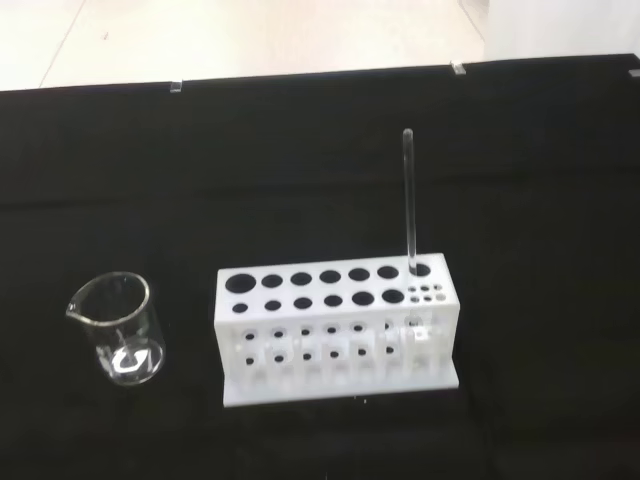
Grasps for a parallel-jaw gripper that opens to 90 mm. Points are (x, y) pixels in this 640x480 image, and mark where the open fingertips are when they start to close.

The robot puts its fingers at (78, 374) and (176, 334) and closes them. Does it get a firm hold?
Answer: No

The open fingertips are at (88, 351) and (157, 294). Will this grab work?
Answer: Yes

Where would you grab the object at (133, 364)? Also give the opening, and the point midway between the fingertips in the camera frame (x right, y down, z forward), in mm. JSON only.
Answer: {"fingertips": [[67, 337], [161, 301]], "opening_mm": 90, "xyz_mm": [-200, 76, 593]}

